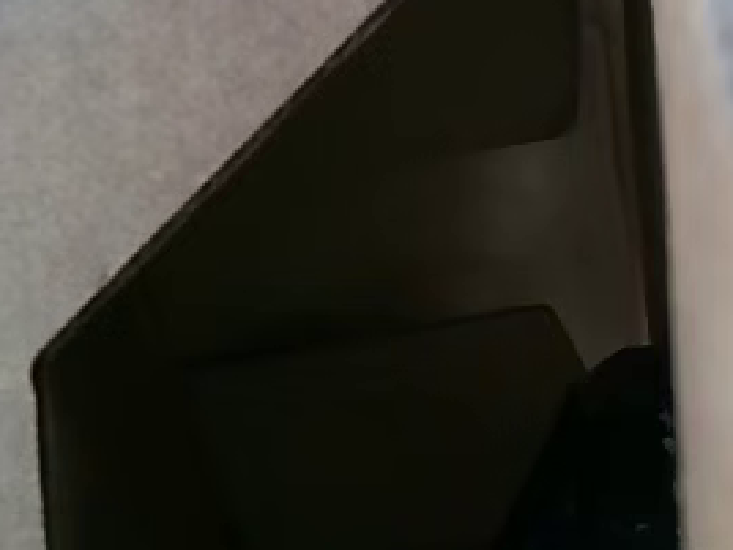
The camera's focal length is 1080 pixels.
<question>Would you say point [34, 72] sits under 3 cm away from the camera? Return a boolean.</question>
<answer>False</answer>
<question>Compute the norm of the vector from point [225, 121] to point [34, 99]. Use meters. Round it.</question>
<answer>0.01 m</answer>
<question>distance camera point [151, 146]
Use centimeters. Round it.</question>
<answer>6 cm</answer>
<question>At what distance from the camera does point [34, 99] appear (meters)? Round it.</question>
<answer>0.06 m</answer>
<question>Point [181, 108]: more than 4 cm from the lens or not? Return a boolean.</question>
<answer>True</answer>
